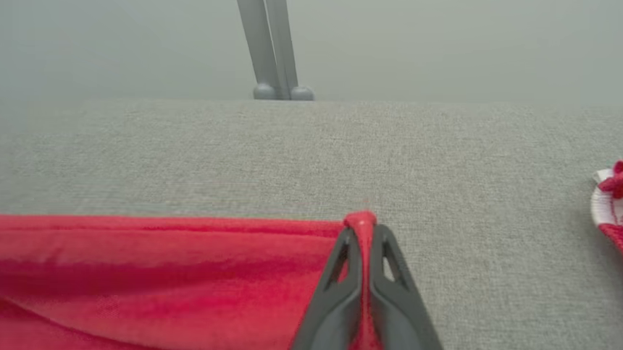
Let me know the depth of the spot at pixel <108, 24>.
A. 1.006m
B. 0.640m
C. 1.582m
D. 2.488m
B
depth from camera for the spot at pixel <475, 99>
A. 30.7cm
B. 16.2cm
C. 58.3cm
C
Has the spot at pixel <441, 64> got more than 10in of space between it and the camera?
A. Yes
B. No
A
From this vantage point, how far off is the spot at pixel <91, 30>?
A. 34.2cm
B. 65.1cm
B
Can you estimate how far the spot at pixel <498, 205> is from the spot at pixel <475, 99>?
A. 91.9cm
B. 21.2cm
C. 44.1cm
C
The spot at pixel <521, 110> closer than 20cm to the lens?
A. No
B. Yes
A
